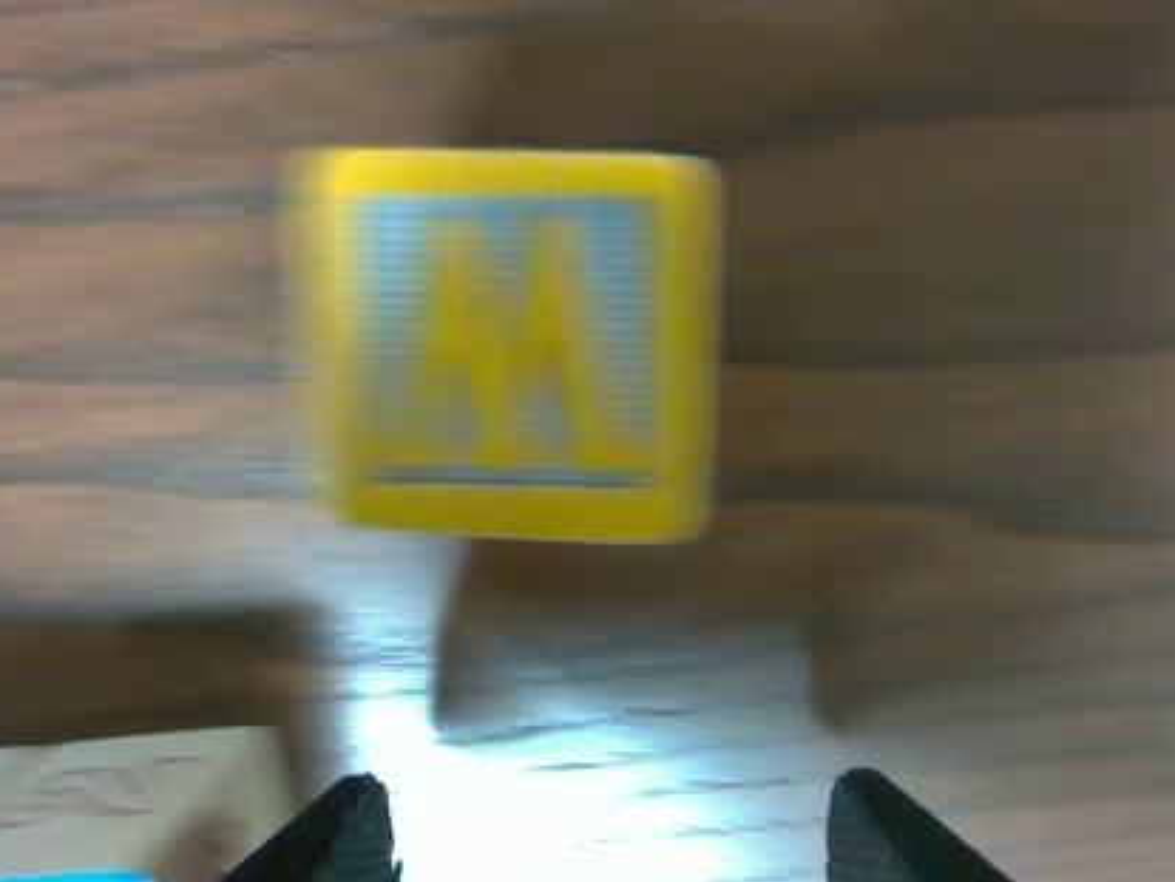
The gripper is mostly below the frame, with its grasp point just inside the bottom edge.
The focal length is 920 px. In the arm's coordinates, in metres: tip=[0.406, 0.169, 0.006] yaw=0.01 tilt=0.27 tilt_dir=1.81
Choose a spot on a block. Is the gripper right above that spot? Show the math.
Block: pixel (503, 270)
Where the gripper would land: (607, 770)
Error right in the image ≈ -0.005 m
Error up in the image ≈ 0.056 m
Image right, in the arm's axes = (cos(yaw), sin(yaw)) = (cos(0.01), sin(0.01)) = (1.000, 0.010)
Image up, in the arm's axes = (-sin(yaw), cos(yaw)) = (-0.010, 1.000)
Move = error right · image right + error up · image up = -0.005 · (1.000, 0.010) + 0.056 · (-0.010, 1.000) = (-0.006, 0.056) m
New position = tip + move = (0.406, 0.169) + (-0.006, 0.056) = (0.400, 0.225) m
Length of the move = √((-0.006)² + 0.056²) = 0.056 m
Lined up (within 0.02 m)? 0.056 ≥ 0.02, so no
